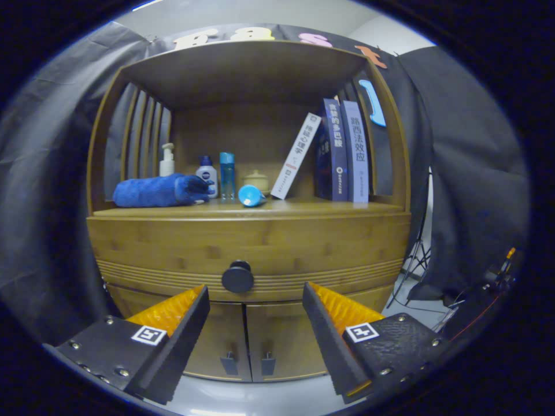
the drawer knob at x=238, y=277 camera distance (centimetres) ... 20
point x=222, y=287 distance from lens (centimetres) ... 23
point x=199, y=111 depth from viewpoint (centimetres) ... 53
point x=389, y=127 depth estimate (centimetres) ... 27
